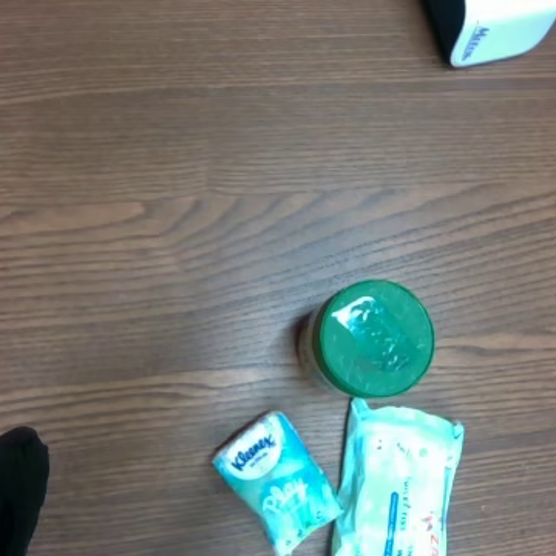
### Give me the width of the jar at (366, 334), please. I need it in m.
Just about 0.07 m.

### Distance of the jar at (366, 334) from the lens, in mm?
I'd estimate 270 mm.

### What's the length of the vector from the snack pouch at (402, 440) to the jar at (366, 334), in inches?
That's roughly 4 in.

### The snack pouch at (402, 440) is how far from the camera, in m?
It's 0.32 m away.

